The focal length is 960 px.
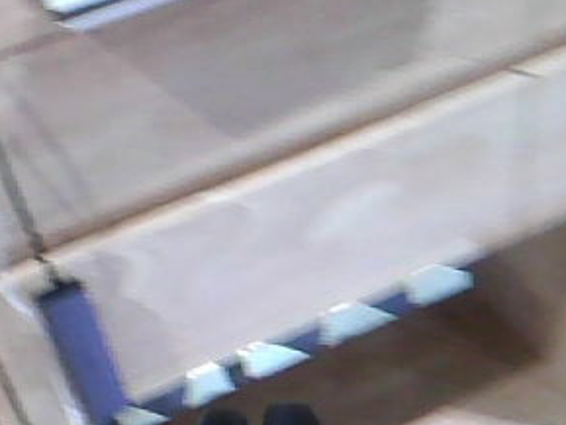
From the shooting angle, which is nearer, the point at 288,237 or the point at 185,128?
the point at 185,128

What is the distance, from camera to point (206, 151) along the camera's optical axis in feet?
2.29

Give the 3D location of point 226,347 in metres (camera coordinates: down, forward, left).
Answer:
(0.111, 0.792, 0.047)

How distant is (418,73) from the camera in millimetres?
747

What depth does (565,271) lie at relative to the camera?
1.08 metres

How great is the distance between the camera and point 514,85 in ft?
2.58

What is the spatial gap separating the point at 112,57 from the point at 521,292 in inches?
28.53

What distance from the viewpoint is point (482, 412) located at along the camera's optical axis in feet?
3.80

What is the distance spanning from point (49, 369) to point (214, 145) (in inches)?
8.39

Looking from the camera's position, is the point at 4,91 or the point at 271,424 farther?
the point at 4,91

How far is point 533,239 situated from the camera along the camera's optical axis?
3.655 feet

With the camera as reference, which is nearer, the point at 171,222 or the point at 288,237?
the point at 171,222

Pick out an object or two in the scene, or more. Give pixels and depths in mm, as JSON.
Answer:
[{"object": "shelf", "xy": [296, 228], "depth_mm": 764}, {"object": "charger", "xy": [81, 363], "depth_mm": 701}]

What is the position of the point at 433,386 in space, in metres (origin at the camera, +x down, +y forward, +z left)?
(0.216, 1.203, -0.186)

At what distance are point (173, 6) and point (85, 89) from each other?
7.9 centimetres

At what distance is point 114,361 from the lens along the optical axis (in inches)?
28.85

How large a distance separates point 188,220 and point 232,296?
3.37 inches

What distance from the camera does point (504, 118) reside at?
801 millimetres
